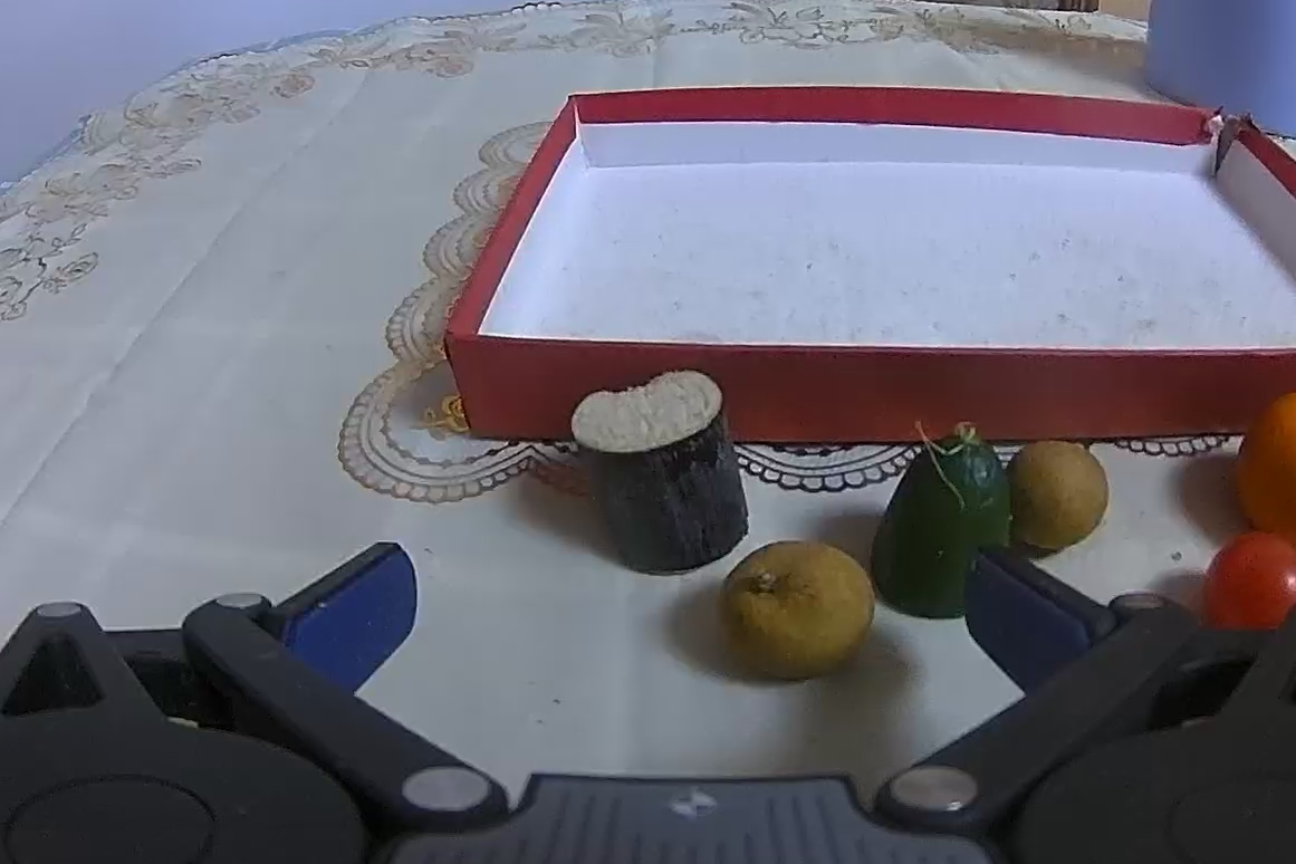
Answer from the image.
The small brown fruit located at (1056, 495) is placed, relative to the red tomato located at (1259, 578), to the left in this shot.
Taking the red tomato located at (1259, 578) as reference, the green fruit located at (941, 531) appears on the left side in the photo.
In this photo, the way the yellow-brown fruit located at (799, 610) must go, left or right, to reach the small brown fruit located at (1056, 495) is right.
For the red tray located at (939, 389) to get to the red tomato located at (1259, 578), it must be dragged across the image to the right.
Vertical direction of the yellow-brown fruit located at (799, 610) from the red tray located at (939, 389) in the frame: down
Toward the red tomato located at (1259, 578), the red tray located at (939, 389) must move in the image in this vertical direction: down.
